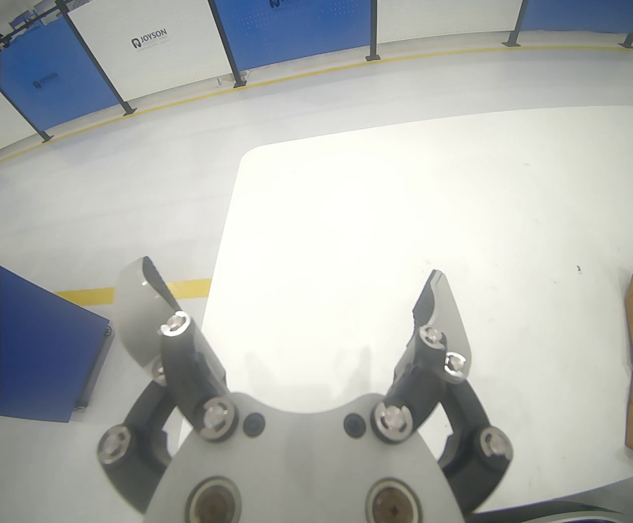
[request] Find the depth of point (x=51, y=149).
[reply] 269 centimetres or so.
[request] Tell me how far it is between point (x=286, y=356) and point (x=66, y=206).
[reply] Close to 257 centimetres.
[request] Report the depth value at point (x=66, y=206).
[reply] I'd say 183 centimetres.
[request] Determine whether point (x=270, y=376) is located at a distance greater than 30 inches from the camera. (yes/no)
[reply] No
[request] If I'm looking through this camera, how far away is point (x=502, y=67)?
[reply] It's roughly 195 centimetres from the lens.
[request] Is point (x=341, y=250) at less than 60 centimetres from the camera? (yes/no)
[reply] Yes
